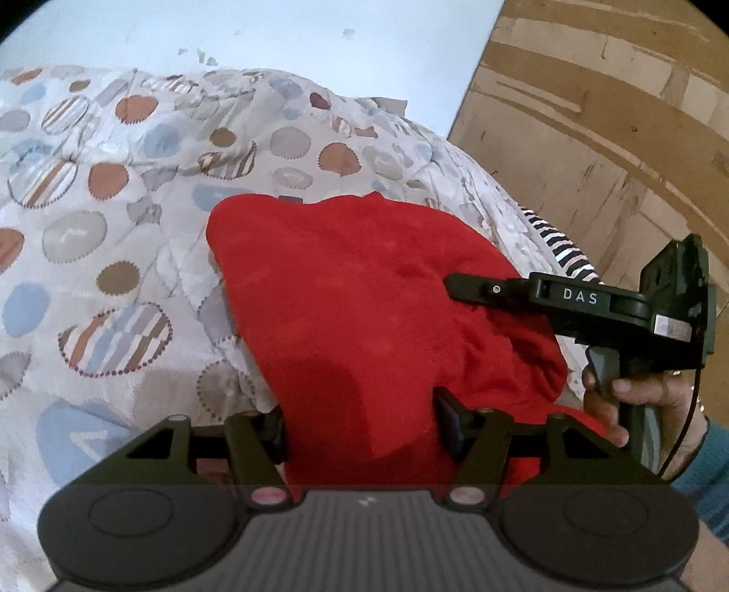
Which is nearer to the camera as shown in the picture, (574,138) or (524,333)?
(524,333)

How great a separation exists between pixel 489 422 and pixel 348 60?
140.0 cm

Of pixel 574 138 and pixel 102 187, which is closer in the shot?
pixel 102 187

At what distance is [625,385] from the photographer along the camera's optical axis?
0.166 meters

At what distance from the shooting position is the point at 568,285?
0.542 feet

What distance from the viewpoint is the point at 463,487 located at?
0.061 meters

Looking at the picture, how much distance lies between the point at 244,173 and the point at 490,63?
1354 mm

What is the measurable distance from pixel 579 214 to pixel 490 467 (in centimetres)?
106.7

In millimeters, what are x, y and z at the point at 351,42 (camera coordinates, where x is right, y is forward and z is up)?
(-64, 982, 1055)

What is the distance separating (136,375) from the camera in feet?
0.537

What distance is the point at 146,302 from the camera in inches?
8.14

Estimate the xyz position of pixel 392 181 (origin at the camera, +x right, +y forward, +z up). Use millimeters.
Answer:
(33, 452, 192)

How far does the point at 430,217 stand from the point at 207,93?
0.373 m

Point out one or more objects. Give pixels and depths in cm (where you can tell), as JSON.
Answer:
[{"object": "wooden wardrobe", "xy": [615, 114], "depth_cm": 67.0}, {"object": "striped cloth", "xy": [561, 246], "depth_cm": 67.5}, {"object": "patterned bedspread", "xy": [91, 219], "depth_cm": 22.5}, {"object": "small red fleece garment", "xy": [356, 310]}]

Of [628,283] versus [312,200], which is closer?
[312,200]

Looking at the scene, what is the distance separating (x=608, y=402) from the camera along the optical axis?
180 millimetres

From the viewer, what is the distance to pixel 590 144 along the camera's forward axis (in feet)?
2.568

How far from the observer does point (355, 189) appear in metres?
0.394
